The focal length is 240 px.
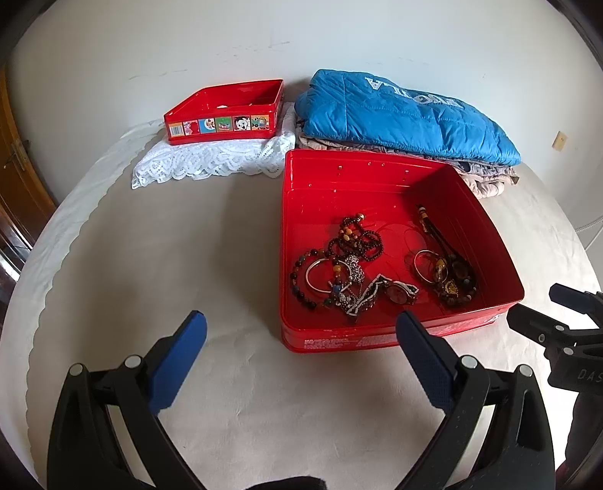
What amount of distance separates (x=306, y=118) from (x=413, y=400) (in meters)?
0.41

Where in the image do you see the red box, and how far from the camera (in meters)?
[396, 181], 0.330 meters

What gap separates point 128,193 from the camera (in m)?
0.35

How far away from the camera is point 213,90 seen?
51.7 centimetres

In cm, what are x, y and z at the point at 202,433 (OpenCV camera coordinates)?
(-8.7, 16.5, 14.3)

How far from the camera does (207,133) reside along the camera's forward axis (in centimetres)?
39.3

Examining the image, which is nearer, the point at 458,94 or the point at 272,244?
the point at 272,244

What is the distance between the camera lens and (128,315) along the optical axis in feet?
0.68

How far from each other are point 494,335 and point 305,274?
247 millimetres

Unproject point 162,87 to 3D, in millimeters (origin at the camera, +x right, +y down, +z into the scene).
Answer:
(-413, -474, 494)

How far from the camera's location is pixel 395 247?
10.95 inches

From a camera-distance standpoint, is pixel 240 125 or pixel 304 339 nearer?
pixel 304 339

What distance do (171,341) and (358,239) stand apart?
234 mm

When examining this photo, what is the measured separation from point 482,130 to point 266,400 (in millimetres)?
555

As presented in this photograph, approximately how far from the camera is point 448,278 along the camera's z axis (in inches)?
9.59

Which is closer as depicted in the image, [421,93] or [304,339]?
[304,339]

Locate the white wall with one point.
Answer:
(185, 43)

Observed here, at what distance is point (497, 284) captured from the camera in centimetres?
20.4

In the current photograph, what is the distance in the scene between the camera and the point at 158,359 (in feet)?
0.22
